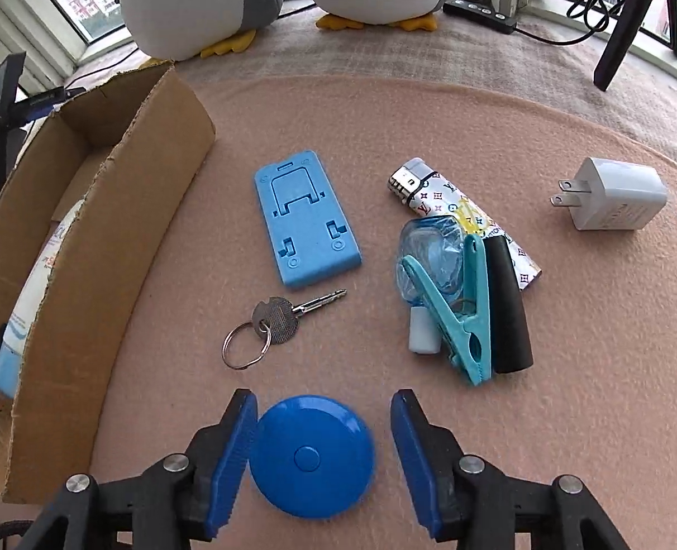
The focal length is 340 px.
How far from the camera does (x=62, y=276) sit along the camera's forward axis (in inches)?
4.44

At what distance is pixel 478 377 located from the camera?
0.116m

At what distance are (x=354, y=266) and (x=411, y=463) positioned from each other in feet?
0.305

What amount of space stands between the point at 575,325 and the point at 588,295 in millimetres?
17

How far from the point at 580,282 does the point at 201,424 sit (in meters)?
0.188

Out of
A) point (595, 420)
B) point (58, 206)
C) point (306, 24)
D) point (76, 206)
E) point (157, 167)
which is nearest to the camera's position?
point (595, 420)

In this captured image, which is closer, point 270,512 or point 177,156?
point 270,512

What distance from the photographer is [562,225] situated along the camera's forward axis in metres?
0.145

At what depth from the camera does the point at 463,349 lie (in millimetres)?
115

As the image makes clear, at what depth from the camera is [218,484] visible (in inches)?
2.56

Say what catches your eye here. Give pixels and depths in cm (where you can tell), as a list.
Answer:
- blue phone stand (305, 219): 16.2 cm
- teal clothespin (455, 311): 12.2 cm
- black tripod (639, 3)
- ring (268, 342)
- patterned lighter (461, 214): 14.4 cm
- round blue tape measure (311, 455): 11.2 cm

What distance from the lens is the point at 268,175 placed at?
0.593 feet

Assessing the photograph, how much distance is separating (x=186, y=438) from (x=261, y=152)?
164 mm

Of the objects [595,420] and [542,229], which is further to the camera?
[542,229]

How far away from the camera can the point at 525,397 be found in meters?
0.119

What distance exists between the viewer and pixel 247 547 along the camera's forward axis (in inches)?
4.41

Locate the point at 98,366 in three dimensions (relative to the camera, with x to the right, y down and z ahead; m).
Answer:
(-0.124, 0.045, 0.142)

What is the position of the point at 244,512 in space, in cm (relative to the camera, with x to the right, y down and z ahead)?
(-4.0, 10.2, 11.9)
